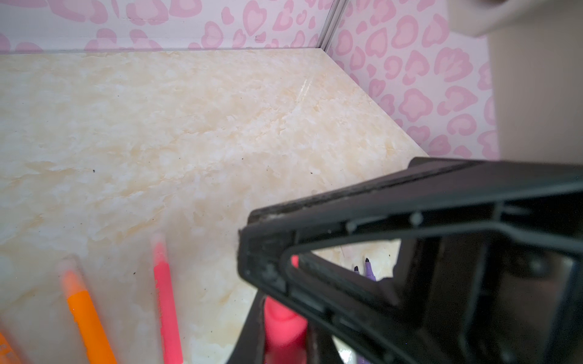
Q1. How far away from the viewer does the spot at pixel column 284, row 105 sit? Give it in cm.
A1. The spot at pixel column 284, row 105 sits about 47.6 cm away.

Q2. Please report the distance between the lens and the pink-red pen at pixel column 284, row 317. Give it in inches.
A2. 2.7 in, roughly.

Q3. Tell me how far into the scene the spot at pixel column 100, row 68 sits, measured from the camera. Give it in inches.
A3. Roughly 14.3 in from the viewpoint.

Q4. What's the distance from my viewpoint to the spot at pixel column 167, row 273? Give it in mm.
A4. The spot at pixel column 167, row 273 sits about 229 mm away.

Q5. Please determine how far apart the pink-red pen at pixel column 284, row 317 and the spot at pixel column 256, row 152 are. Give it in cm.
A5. The distance is about 32.4 cm.

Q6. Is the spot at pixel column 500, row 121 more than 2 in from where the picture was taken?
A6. yes

